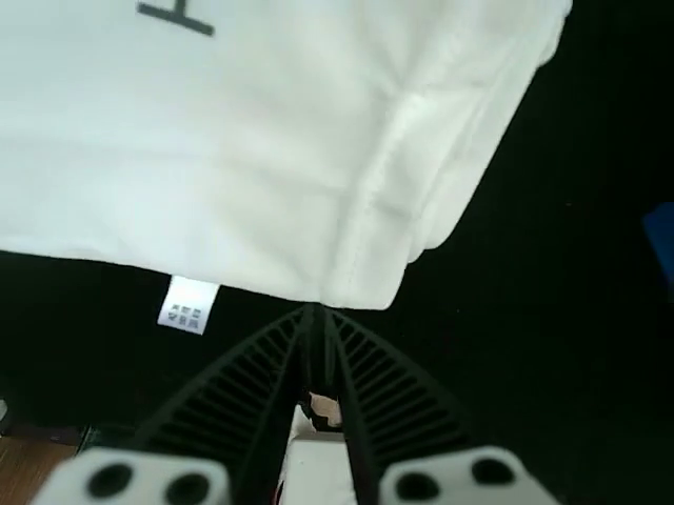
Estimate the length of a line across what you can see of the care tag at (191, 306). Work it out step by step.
True size ≈ 2.0 cm
Opposite edges: (165, 297), (209, 312)
Size in pixels = sqrt((209 - 165)^2 + (312 - 297)^2) = 46 px
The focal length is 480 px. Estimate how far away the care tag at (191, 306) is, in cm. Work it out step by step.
Distance = focal length * true size / size in pixels = 480 * 2.0 / 46 = 20.9 cm
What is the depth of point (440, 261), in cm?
18.5
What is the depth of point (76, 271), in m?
0.20
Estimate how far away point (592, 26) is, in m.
0.13
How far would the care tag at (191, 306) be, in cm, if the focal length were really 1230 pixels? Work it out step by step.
Distance = focal length * true size / size in pixels = 1230 * 2.0 / 46 = 53.5 cm
